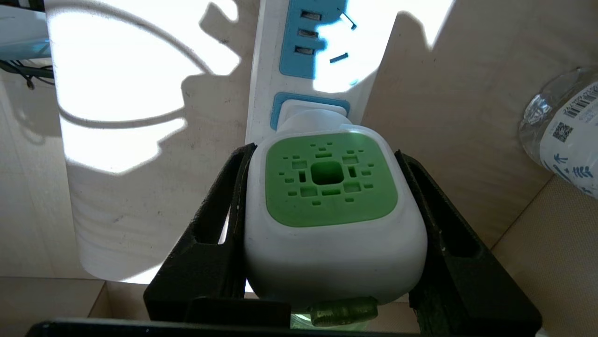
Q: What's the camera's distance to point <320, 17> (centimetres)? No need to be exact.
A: Roughly 14 cm from the viewpoint.
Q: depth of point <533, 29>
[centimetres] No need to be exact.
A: Approximately 19 cm.
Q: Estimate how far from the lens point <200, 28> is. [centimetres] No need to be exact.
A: The depth is 16 cm.
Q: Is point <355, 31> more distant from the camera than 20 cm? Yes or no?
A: No.
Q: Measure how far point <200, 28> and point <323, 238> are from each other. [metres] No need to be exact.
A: Best guess: 0.14 m.
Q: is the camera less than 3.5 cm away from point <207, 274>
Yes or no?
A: No.
